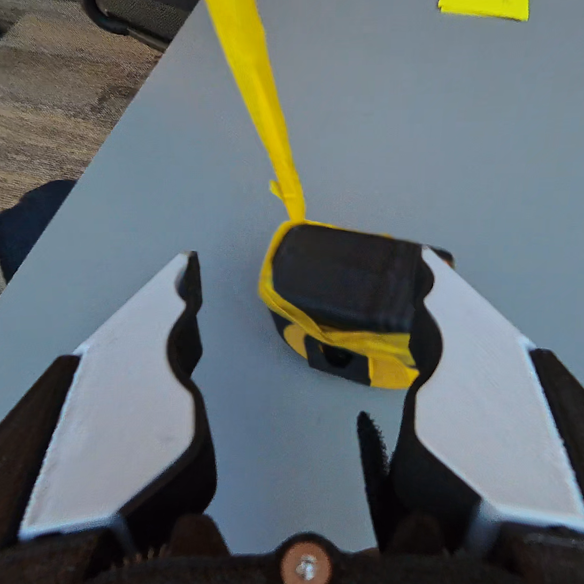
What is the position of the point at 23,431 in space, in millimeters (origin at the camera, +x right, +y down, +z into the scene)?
(-45, 24, 75)

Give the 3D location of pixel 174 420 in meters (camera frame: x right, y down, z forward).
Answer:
(-0.020, 0.022, 0.076)

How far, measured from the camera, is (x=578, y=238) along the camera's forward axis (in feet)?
0.897

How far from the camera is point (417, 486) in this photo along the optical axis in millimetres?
72

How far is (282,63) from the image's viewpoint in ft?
1.221

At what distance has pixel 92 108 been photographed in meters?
1.447

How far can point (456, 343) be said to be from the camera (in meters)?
0.090

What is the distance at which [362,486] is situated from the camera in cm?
21.5

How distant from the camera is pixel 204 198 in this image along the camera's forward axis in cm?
30.9

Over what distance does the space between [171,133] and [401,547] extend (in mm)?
343

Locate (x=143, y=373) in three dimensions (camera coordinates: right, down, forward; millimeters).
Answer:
(-29, 16, 86)

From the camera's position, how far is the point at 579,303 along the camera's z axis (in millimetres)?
253

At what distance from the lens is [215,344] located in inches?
10.10
